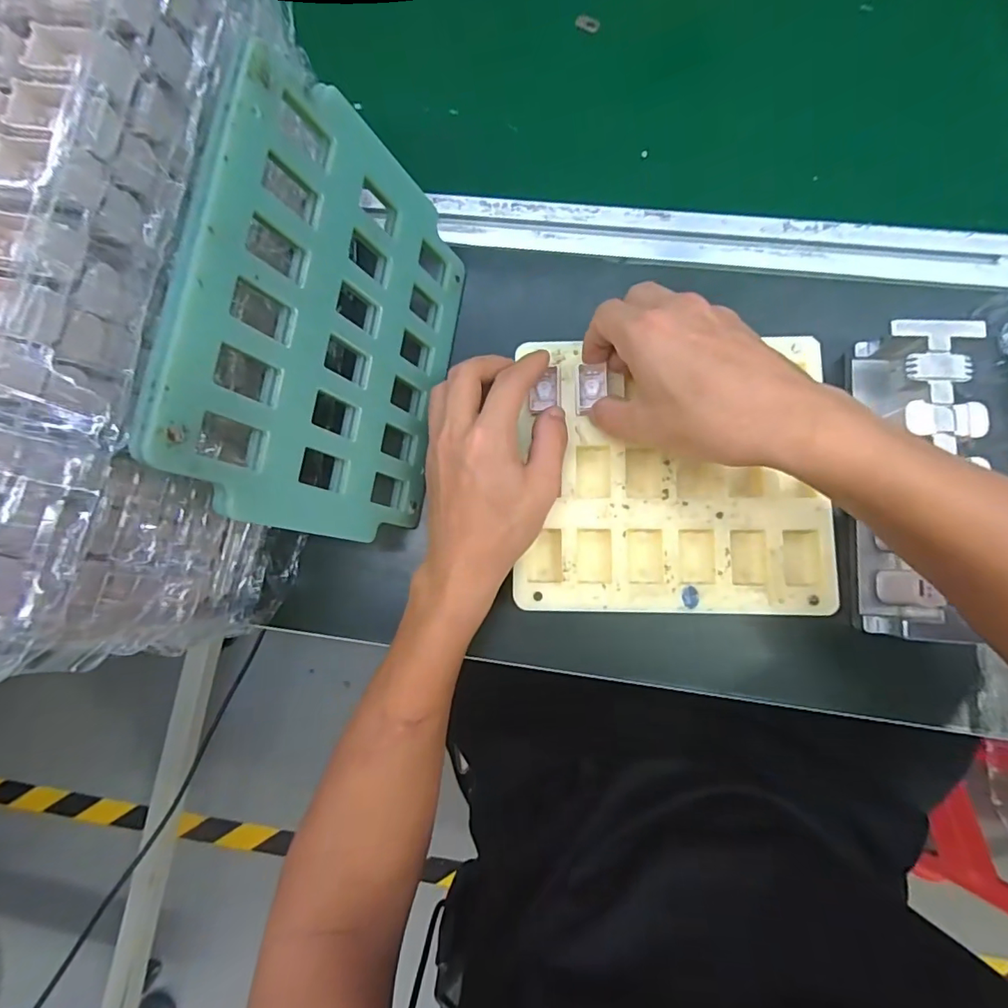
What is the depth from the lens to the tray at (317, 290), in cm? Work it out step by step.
Edge pixels: (339, 91), (244, 523)
Physical size parallel to the image plane: about 25.1 cm
Size in the image = sqrt((339 - 244)^2 + (523 - 91)^2) = 442 px
Focal length: about 510 px
Depth = focal length * physical size / size in the image = 510 * 25.1 / 442 = 29.0 cm
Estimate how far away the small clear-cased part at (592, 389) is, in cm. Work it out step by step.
Edge pixels: (584, 363), (584, 414)
Physical size parallel to the image plane: about 3.4 cm
Size in the image = 414 - 363 = 51 px
Depth = focal length * physical size / size in the image = 510 * 3.4 / 51 = 34.0 cm
